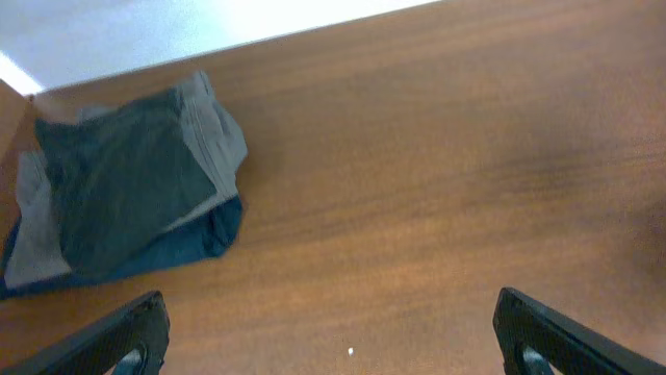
Pixel x=511, y=99 appears at a camera distance of 18.6 in.
The distance between the camera and pixel x=158, y=211 comes out to 13.5 in.
Of pixel x=249, y=293 and pixel x=529, y=44, the one sitting further away is pixel x=529, y=44.
Comparing how far pixel x=641, y=346 and pixel x=620, y=236 are from the camera, the nearer is pixel x=641, y=346.
